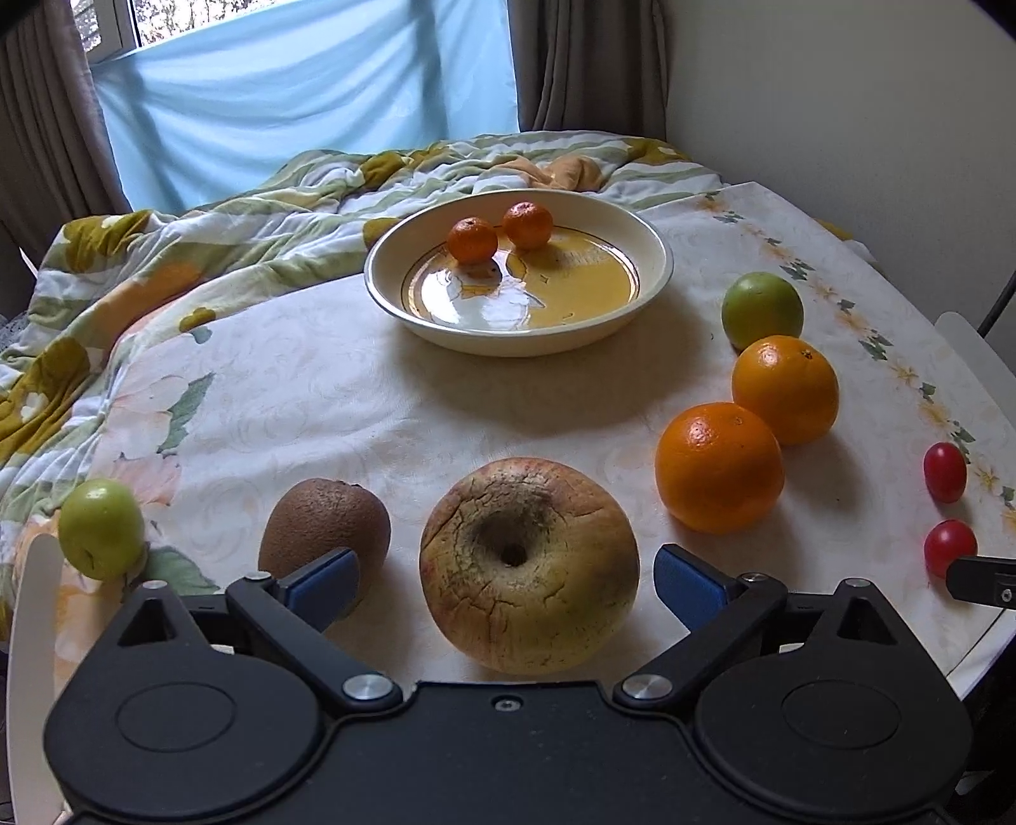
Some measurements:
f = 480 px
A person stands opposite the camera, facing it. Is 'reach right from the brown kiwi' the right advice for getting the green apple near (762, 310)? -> No.
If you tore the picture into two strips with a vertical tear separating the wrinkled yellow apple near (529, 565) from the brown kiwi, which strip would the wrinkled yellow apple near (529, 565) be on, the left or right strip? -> Right.
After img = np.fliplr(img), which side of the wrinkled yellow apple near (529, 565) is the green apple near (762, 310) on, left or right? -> Left.
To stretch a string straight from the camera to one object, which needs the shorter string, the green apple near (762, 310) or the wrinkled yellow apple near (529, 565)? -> The wrinkled yellow apple.
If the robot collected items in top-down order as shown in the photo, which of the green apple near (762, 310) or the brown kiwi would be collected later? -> The brown kiwi.
